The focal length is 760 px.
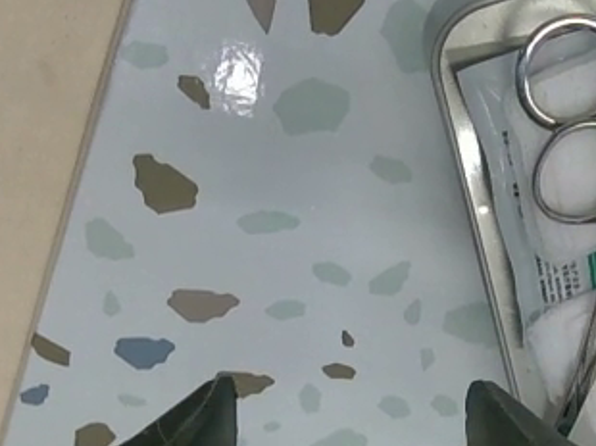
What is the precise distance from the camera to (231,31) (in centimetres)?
19.5

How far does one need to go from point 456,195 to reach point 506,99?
0.106 feet

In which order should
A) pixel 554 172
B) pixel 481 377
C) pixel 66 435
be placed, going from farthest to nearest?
pixel 66 435, pixel 481 377, pixel 554 172

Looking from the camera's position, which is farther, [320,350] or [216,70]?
[320,350]

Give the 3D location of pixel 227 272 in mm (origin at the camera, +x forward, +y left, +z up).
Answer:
(224, 20, -15)

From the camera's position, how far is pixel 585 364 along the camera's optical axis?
8.44 inches

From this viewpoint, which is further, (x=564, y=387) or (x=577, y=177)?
(x=564, y=387)

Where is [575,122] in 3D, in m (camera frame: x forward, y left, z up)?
(0.182, -0.067, 0.024)

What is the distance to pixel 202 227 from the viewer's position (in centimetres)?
21.8

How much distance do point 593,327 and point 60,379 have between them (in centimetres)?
16.6

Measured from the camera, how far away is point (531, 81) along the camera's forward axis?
0.595 ft

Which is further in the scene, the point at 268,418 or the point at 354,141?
the point at 268,418

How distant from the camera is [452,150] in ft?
0.663

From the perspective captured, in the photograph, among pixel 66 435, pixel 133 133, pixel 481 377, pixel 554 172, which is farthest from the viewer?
pixel 66 435

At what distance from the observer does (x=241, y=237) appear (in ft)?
0.717

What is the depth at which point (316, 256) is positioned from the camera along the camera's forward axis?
21.9cm

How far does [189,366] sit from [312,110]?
0.300 ft

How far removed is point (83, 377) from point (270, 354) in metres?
0.061

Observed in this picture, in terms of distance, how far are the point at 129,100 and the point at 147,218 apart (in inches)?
1.32

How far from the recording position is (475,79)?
18.6 centimetres

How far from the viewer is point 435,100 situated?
19.8cm

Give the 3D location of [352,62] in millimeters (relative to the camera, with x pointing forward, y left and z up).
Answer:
(195, -14, 40)

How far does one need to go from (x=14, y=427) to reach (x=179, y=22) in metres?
0.147
